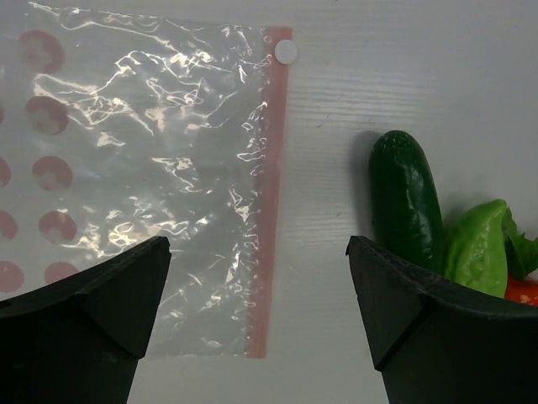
remaining end effector advance to the zipper @ x=267, y=211, in inches?
Answer:
around 3 in
How far apart sideways are the gripper tips and the cucumber @ x=405, y=203, and in what direction, in inches?
Answer:
right: 4 in
